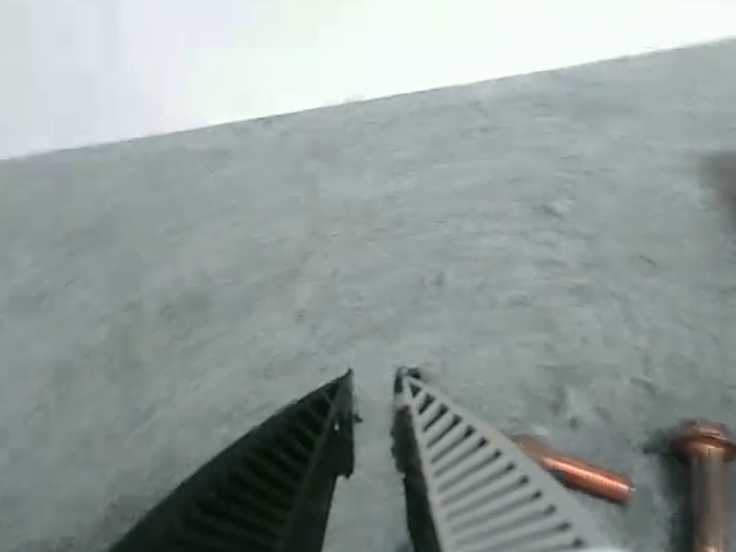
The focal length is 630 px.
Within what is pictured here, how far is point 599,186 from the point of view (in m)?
0.34

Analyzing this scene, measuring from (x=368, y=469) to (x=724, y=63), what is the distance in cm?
38.4

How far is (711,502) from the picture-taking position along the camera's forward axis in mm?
195

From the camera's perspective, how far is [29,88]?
415 millimetres

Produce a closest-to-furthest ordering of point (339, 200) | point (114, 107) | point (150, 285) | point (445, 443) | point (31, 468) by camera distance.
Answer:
point (445, 443) < point (31, 468) < point (150, 285) < point (339, 200) < point (114, 107)

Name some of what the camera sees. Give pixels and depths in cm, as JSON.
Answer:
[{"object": "bolt", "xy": [701, 515], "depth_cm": 19.3}]

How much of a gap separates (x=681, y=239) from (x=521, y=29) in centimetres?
20.5

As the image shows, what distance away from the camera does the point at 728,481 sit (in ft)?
0.68

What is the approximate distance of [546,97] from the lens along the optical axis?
42.0cm

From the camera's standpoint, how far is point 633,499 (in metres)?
0.21

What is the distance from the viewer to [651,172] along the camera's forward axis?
344 mm

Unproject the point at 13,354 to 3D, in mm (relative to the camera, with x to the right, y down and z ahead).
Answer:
(-164, 36, 295)

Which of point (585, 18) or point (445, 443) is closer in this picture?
point (445, 443)

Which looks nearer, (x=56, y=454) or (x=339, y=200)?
(x=56, y=454)

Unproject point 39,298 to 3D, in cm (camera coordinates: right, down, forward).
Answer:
(-16.6, 1.2, 32.3)

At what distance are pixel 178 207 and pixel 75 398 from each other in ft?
0.45

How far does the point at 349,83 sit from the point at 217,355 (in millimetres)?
240

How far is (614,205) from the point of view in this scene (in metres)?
0.33
